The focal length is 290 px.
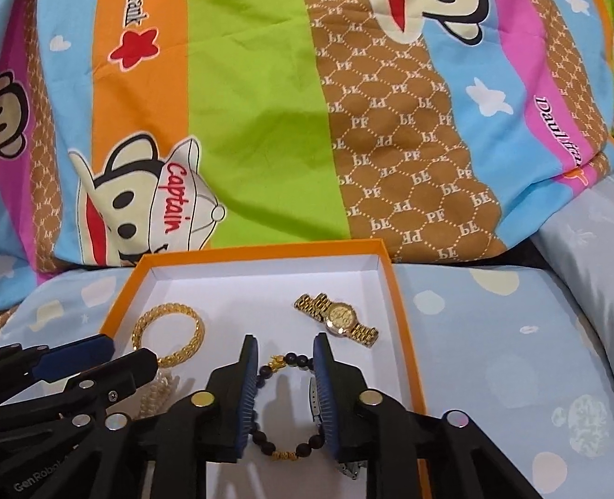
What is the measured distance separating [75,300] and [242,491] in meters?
0.254

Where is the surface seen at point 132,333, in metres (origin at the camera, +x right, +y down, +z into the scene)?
(-0.138, 0.064, 0.191)

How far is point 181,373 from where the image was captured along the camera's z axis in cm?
16.6

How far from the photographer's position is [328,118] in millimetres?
265

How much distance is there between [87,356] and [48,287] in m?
0.255

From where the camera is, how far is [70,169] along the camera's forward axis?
0.283 m

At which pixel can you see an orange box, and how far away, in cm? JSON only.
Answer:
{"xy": [403, 333], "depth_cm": 15.6}

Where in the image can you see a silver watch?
[314, 398]

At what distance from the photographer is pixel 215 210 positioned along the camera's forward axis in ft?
0.982

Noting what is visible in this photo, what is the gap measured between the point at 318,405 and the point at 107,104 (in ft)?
1.249

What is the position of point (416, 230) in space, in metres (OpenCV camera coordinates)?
(0.097, -0.019, 0.244)

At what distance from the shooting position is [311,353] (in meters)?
0.177

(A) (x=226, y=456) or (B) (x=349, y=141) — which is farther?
(B) (x=349, y=141)

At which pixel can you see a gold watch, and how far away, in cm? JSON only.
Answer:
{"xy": [337, 319], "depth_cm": 18.6}

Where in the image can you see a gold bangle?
[168,333]

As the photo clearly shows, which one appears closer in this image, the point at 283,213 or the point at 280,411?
the point at 280,411

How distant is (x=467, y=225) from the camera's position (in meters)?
0.226

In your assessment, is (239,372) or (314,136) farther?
(314,136)

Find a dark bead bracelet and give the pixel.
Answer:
[283, 407]

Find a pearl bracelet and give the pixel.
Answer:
(157, 393)

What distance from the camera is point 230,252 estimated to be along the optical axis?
22.7 cm

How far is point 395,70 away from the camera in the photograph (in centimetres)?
26.3

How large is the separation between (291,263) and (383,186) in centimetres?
12.3
